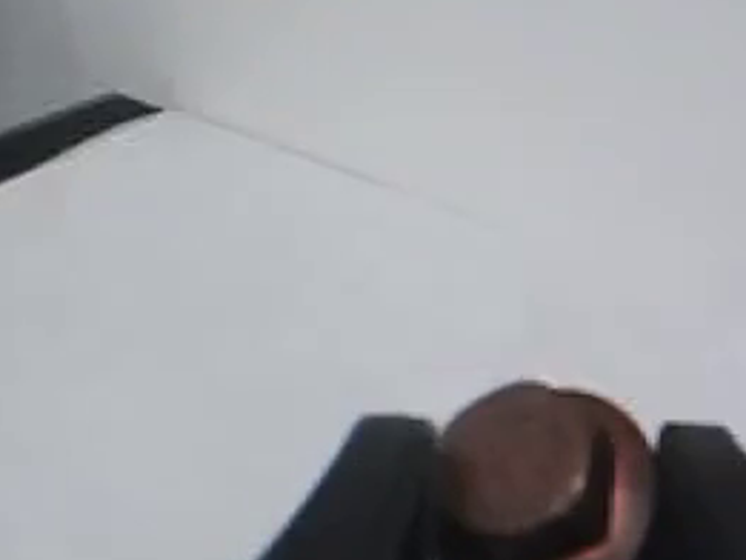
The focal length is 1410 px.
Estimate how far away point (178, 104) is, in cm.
85.3
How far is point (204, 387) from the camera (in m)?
0.594
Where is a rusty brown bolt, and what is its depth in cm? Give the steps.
Location: (544, 470)
Endpoints: (442, 498), (651, 505)
Span in pixels = √((651 - 442)² + (505 - 498)²) = 209 px
True span ≈ 1.6 cm
Distance from the camera = focal length · true span / span in pixels = 1410 · 1.6 / 209 = 10.8 cm
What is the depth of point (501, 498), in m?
0.108
